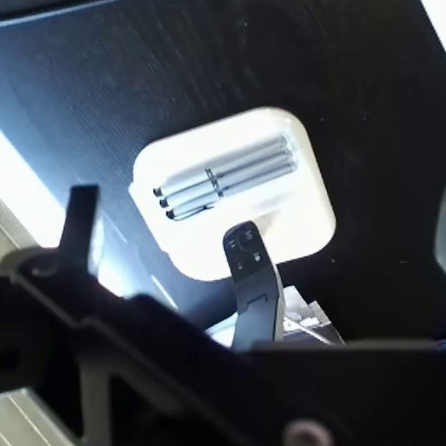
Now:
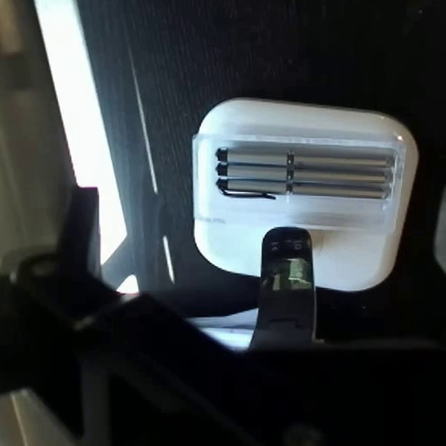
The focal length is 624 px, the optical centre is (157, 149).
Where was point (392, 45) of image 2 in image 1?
[240, 56]
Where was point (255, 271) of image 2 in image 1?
[226, 272]
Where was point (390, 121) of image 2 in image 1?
[269, 110]
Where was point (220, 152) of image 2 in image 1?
[155, 191]
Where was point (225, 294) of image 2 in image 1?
[221, 300]
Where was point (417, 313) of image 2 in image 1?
[374, 247]
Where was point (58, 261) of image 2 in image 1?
on the gripper
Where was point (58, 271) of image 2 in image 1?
on the gripper
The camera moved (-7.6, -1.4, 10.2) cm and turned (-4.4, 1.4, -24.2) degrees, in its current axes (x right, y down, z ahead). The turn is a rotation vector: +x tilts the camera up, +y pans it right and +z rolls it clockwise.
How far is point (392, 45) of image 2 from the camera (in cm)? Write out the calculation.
Match in image 1: (240, 56)
Lens distortion: small
With the camera's turn undone = (240, 56) rotated by (4.4, -1.4, 24.2) degrees = (267, 48)
Parallax in x = 267 - 392 = -125 px
Pixels from centre = 267 - 157 = 110 px
Depth = (focal length * move right - pixels from centre * move ahead) / parallax = (624 * (-7.6) - 110 * 10.2) / (-125) = (-4742.4 - 1122) / (-125) = -5864.4 / (-125) = 46.9 cm
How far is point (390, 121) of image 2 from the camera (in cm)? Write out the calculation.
Match in image 1: (269, 110)
Lens distortion: small
With the camera's turn undone = (269, 110) rotated by (4.4, -1.4, 24.2) degrees = (270, 110)
Parallax in x = 270 - 390 = -120 px
Pixels from centre = 270 - 157 = 113 px
Depth = (focal length * move right - pixels from centre * move ahead) / parallax = (624 * (-7.6) - 113 * 10.2) / (-120) = (-4742.4 - 1152.6) / (-120) = -5895 / (-120) = 49.1 cm
